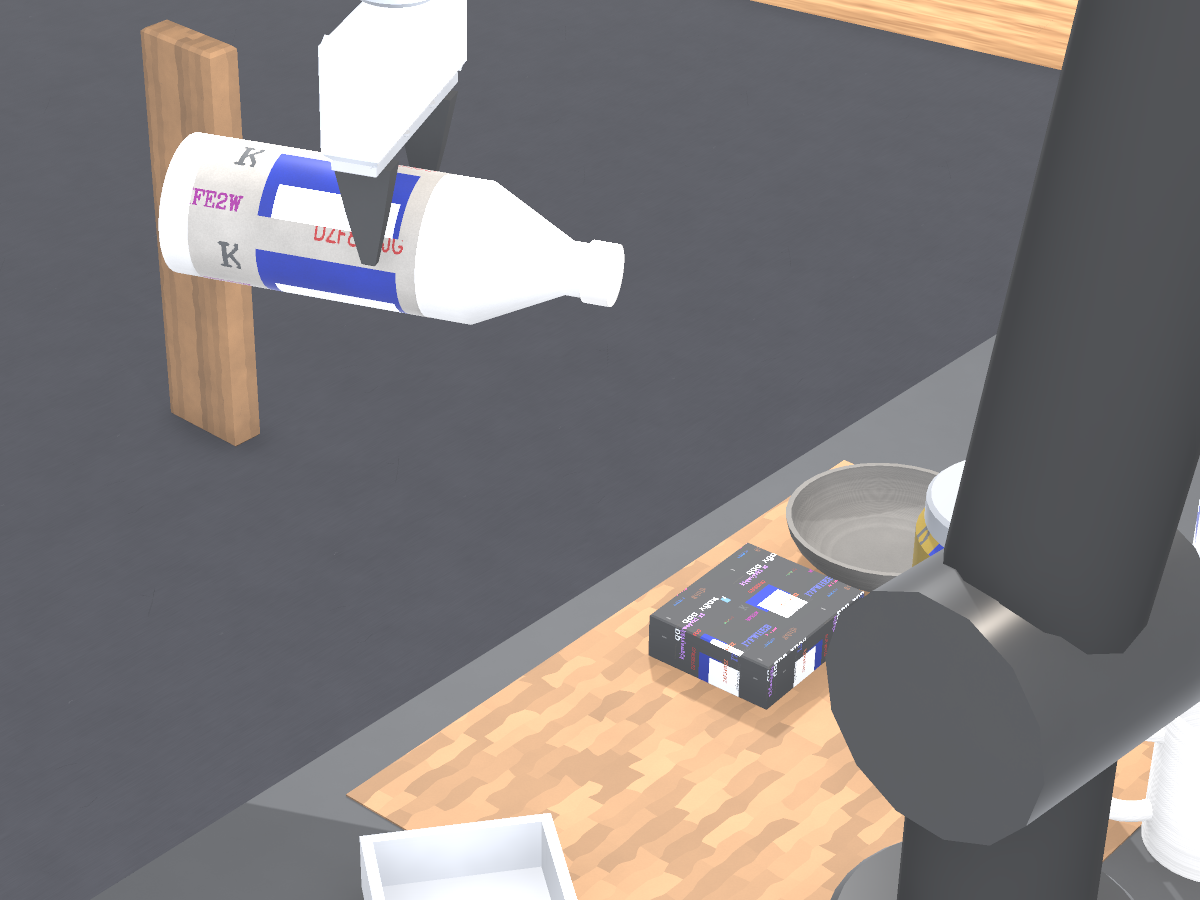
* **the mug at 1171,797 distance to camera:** 1.21 meters.
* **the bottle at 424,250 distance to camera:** 1.23 meters.
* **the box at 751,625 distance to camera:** 1.34 meters.
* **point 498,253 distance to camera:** 1.23 meters.
